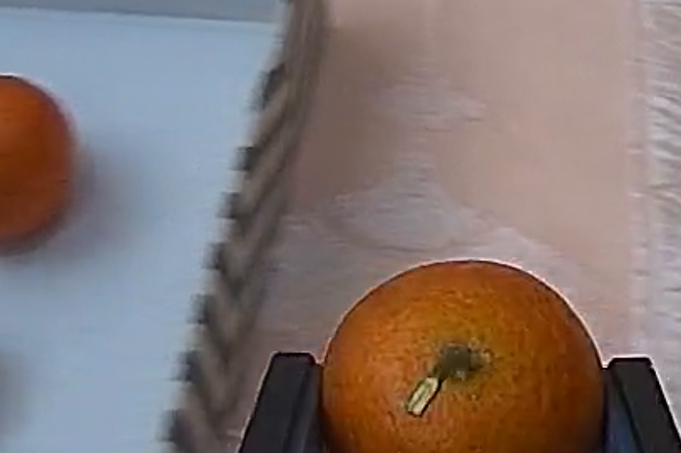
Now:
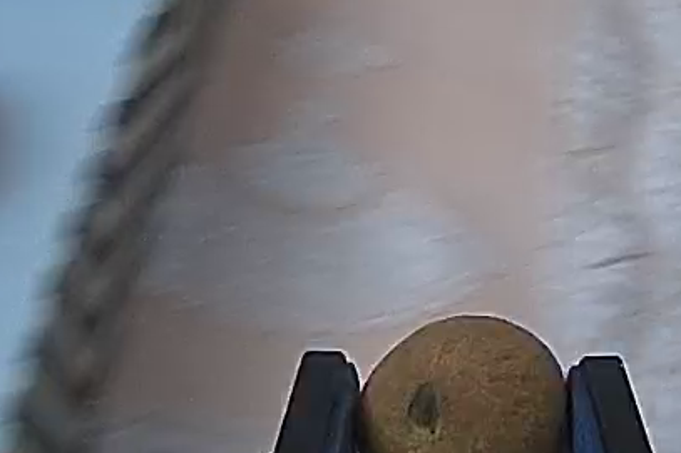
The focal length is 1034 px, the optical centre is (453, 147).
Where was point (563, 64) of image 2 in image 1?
[636, 109]
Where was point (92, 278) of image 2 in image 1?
[229, 310]
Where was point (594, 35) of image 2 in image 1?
[662, 82]
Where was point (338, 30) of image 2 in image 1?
[427, 86]
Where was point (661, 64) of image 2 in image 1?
out of view
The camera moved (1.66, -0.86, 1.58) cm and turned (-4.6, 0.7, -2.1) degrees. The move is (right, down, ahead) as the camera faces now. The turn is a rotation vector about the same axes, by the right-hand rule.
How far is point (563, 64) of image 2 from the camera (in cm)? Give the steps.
Match in image 1: (636, 109)
Lens distortion: small
Corrected for the turn = (636, 109) rotated by (4.6, -0.7, 2.1) degrees = (627, 32)
Shift in x = 627 − 563 = 64 px
Pixels from centre = 627 − 453 = 174 px
Depth = (focal length × move right − pixels from centre × move ahead) ÷ shift = (1034 × 1.66 − 174 × 1.58) ÷ 64 = (1716.44 − 274.92) ÷ 64 = 1441.52 ÷ 64 = 22.5 cm
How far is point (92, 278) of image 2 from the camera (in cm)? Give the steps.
Match in image 1: (229, 310)
Lens distortion: too large to triangulate
Depth ≈ 15.6 cm
